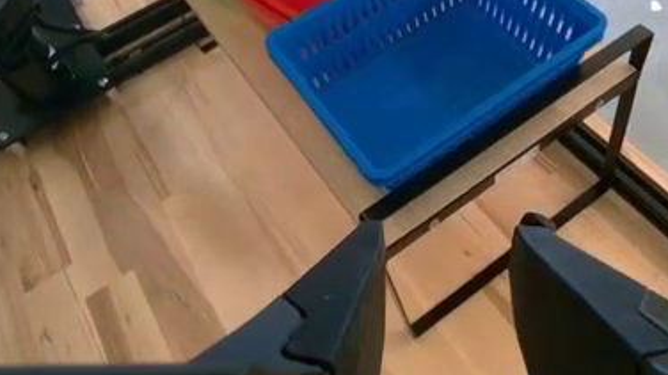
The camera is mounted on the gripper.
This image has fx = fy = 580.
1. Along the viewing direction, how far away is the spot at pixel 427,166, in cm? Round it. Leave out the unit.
29
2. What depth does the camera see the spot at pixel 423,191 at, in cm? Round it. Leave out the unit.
29
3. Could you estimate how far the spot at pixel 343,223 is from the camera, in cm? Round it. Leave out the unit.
50
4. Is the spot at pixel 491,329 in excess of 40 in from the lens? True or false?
False.
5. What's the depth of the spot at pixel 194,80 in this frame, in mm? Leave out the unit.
633
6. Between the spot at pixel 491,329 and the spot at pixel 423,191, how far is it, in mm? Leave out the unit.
187
